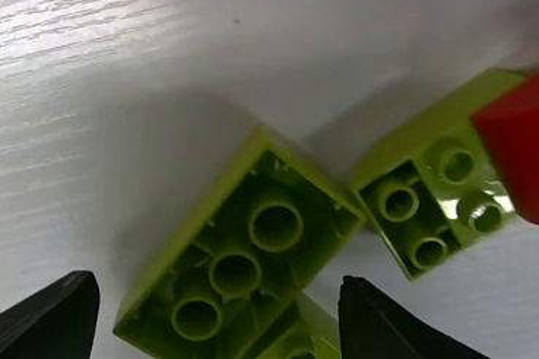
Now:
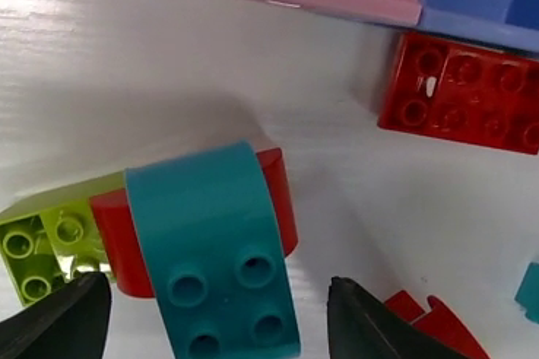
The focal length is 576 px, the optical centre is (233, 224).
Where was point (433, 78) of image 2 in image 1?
out of view
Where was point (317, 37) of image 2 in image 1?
out of view
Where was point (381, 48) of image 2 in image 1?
out of view
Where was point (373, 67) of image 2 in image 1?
out of view
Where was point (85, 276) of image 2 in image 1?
on the gripper
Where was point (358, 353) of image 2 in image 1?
on the gripper
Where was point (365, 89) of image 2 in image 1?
out of view
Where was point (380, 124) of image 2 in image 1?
out of view
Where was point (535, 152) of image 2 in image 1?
out of view
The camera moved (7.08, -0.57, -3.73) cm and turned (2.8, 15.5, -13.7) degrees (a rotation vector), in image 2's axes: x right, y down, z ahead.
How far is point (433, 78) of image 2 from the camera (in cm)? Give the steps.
Same point in image 1: out of view, so can't triangulate
Estimated depth ≈ 18.8 cm
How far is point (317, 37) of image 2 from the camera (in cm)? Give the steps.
Same point in image 1: out of view, so can't triangulate
Estimated depth ≈ 19.4 cm
